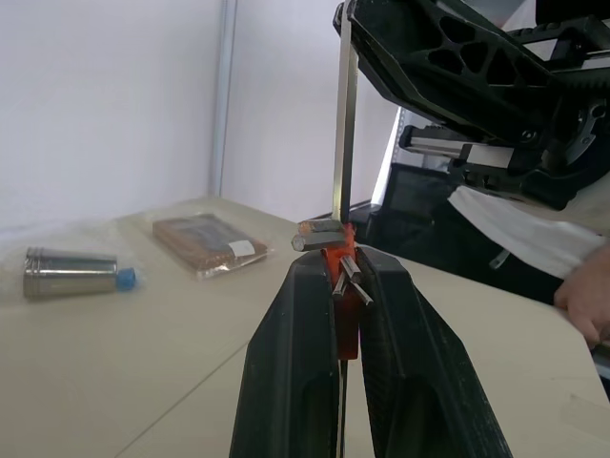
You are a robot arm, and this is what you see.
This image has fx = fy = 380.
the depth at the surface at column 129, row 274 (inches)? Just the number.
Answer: 18
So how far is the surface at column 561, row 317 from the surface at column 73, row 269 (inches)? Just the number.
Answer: 30
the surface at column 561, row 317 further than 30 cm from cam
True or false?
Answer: True.
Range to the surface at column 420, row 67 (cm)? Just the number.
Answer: 9
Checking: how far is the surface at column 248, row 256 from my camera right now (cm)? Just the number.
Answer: 58
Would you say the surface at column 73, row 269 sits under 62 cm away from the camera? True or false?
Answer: True.
